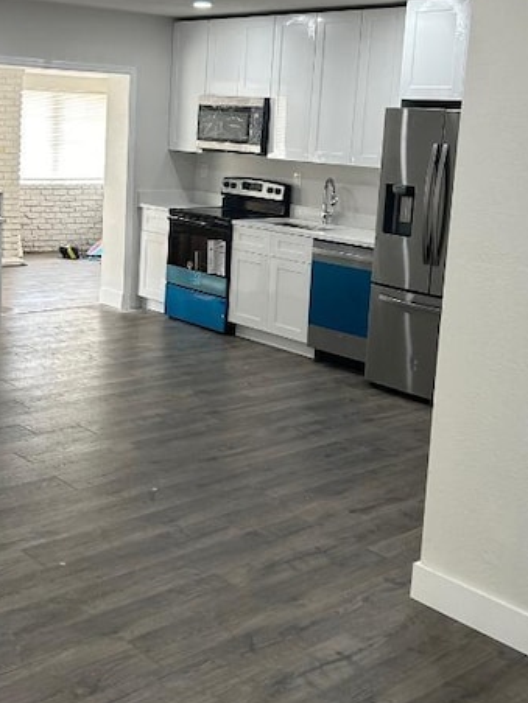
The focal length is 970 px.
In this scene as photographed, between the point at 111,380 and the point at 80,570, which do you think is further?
the point at 111,380

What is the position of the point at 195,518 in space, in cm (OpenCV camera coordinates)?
(-29, 70, 417)

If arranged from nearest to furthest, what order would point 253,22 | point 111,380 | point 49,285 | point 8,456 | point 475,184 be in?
1. point 475,184
2. point 8,456
3. point 111,380
4. point 253,22
5. point 49,285

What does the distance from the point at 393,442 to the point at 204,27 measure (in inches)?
164

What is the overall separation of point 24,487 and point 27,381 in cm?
176

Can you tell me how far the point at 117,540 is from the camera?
3.90 m

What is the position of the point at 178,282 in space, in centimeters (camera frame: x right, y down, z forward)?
(-70, -57, 787)

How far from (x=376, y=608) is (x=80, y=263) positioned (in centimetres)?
766

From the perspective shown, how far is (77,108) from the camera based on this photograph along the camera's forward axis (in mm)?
10641

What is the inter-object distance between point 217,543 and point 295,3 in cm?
421

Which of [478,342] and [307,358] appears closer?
[478,342]

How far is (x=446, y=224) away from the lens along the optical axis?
5711 millimetres

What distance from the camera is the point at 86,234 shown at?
1123 centimetres

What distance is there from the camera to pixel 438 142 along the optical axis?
5.62m

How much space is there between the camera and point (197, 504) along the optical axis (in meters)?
4.31

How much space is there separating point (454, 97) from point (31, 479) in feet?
11.1

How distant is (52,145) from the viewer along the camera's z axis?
10.7 meters

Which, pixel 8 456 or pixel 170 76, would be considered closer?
pixel 8 456

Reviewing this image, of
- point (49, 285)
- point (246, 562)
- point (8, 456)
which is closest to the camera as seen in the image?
point (246, 562)

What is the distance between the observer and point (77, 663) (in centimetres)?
305

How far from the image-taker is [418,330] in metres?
5.99

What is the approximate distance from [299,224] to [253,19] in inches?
65.2

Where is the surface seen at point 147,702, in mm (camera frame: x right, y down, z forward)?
(-344, 1015, 2895)
